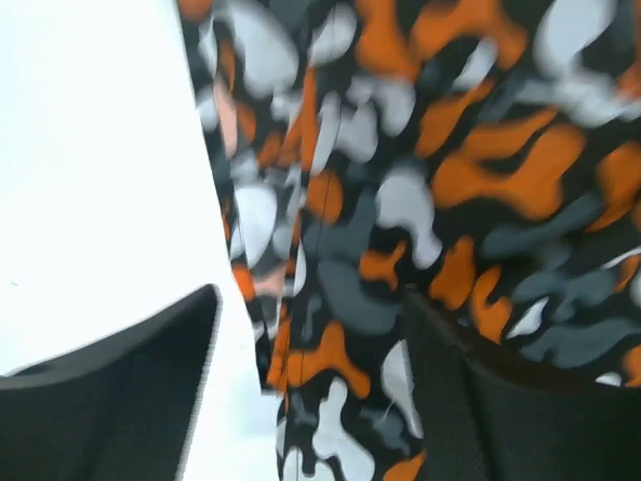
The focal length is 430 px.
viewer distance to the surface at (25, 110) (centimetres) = 24.3
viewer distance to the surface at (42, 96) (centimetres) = 24.0
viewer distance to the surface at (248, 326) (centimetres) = 28.0
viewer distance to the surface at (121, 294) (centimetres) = 27.5
